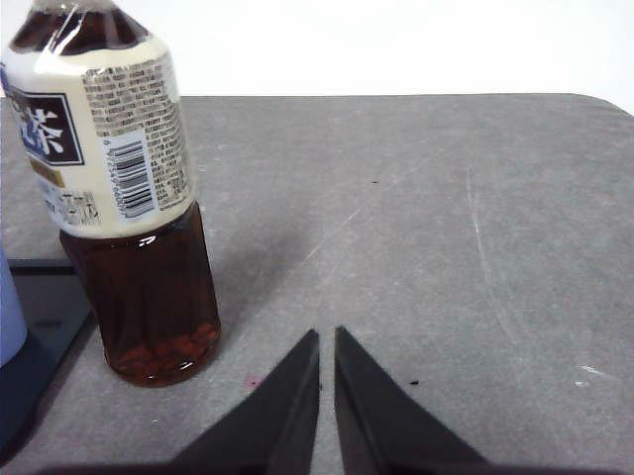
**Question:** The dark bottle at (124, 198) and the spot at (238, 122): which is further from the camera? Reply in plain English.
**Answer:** My answer is the spot at (238, 122).

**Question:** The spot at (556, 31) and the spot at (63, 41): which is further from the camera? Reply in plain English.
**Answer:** My answer is the spot at (556, 31).

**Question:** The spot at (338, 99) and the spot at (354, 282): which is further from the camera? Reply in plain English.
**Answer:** My answer is the spot at (338, 99).

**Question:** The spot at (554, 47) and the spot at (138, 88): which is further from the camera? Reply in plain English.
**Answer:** My answer is the spot at (554, 47).

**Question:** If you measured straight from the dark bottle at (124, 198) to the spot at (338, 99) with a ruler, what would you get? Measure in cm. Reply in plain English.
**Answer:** Just about 53.4cm.

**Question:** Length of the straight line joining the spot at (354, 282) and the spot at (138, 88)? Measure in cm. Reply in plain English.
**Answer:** approx 19.9cm

